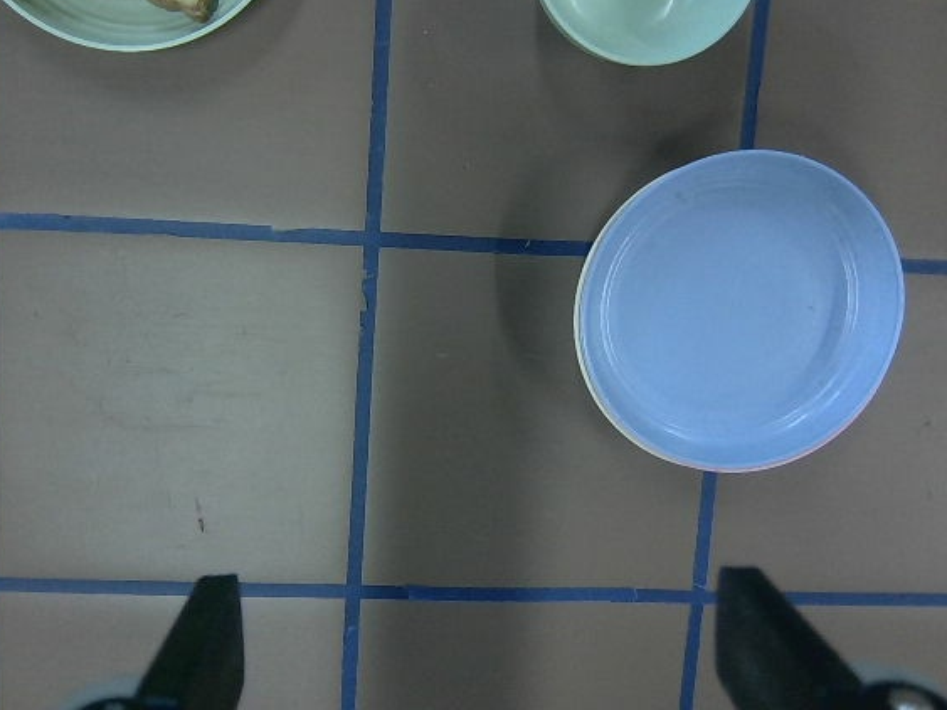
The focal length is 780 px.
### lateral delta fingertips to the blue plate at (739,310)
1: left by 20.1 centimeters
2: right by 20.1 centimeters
2: right by 20.1 centimeters

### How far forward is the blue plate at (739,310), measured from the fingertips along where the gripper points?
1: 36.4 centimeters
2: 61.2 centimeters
1: 36.4 centimeters

